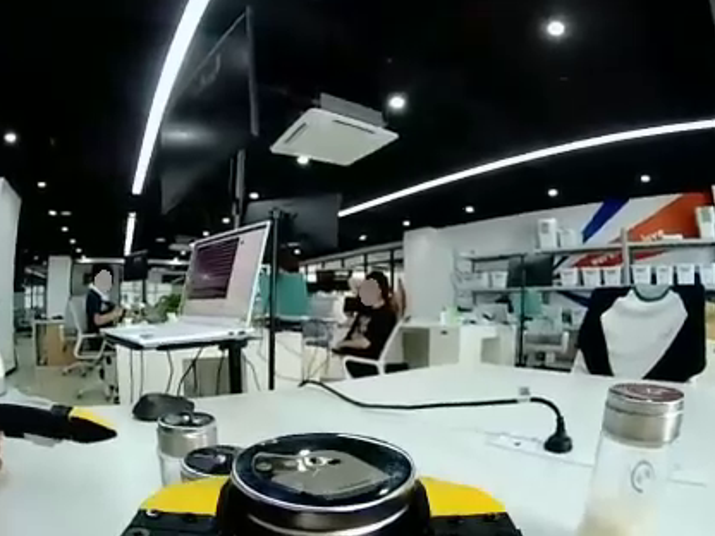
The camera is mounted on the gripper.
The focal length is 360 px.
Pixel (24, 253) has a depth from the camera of 173.2 in.
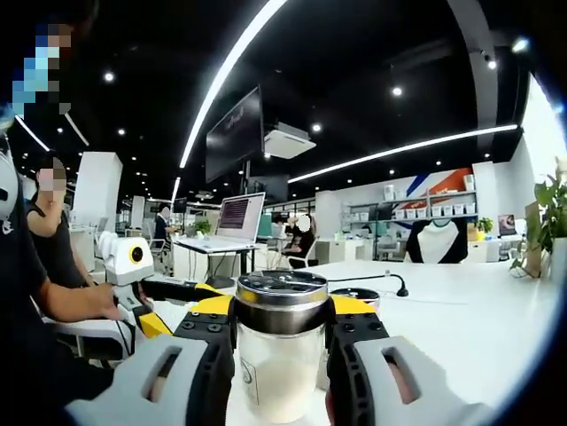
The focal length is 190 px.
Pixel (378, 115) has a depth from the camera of 106.5 in.
